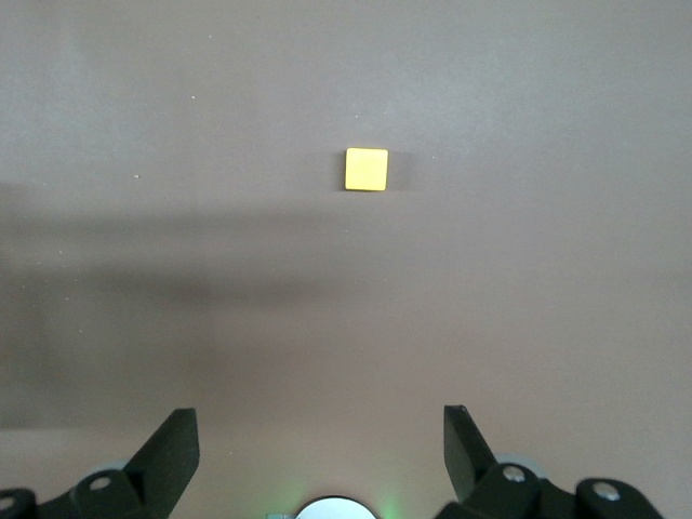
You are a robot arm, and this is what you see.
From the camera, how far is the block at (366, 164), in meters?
I'd say 0.527 meters.

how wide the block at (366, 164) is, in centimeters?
My estimate is 5.0 centimeters.

